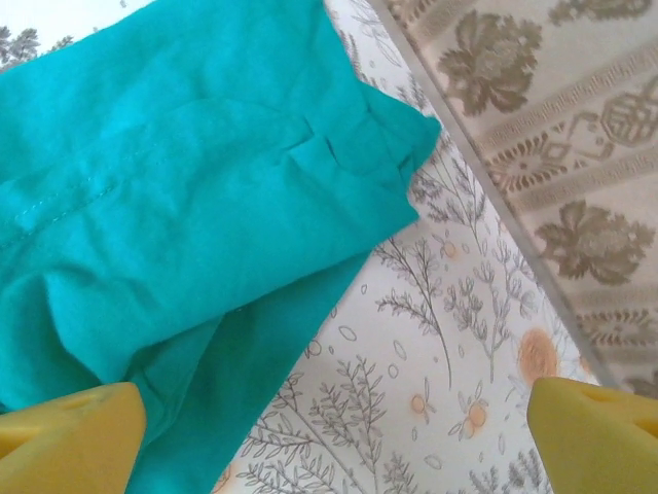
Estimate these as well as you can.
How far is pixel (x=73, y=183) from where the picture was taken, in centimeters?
13.1 cm or so.
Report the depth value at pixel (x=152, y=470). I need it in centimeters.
The camera is 13.3 cm from pixel (x=152, y=470).
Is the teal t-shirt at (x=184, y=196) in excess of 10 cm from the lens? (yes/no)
yes
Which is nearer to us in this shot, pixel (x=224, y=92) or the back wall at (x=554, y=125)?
It's pixel (x=224, y=92).
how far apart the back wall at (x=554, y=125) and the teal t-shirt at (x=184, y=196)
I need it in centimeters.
It's about 22.9 cm.
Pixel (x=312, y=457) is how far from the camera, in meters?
Roughly 0.172 m from the viewpoint.
